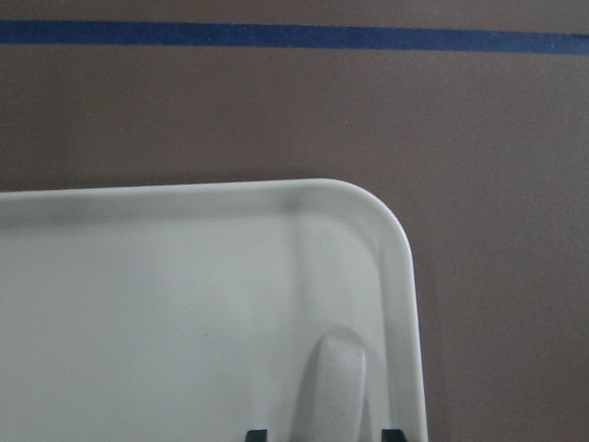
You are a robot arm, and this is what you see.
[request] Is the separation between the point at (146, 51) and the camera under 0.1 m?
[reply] No.
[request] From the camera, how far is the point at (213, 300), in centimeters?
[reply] I'd say 16.3 cm.
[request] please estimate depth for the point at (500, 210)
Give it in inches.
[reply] Roughly 7.1 in from the viewpoint.
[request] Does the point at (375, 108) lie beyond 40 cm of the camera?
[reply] No.
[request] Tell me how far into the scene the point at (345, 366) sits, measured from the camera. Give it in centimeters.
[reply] 16.3 cm or so.
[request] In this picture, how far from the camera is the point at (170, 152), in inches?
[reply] 6.6 in, roughly.
